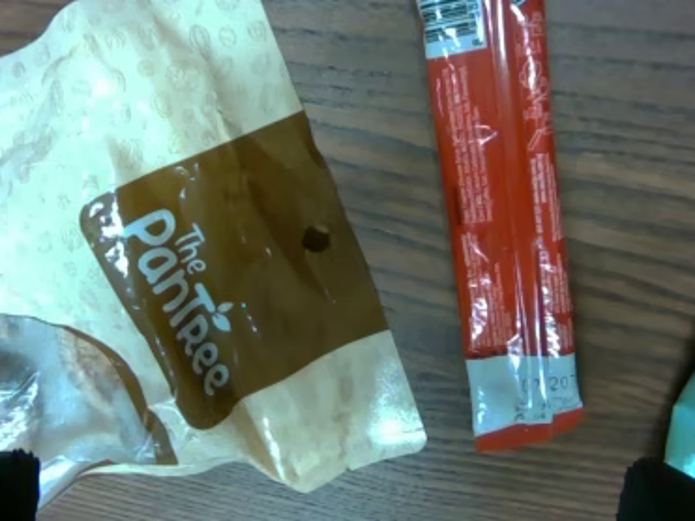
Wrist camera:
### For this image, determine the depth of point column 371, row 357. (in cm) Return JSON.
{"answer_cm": 18.5}

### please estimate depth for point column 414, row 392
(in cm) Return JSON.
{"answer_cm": 18.9}

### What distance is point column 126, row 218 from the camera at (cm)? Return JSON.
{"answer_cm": 15.0}

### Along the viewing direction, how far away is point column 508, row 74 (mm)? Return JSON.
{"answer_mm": 147}

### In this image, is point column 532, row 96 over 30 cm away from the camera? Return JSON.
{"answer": false}

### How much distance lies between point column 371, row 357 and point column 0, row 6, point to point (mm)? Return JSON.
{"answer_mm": 143}

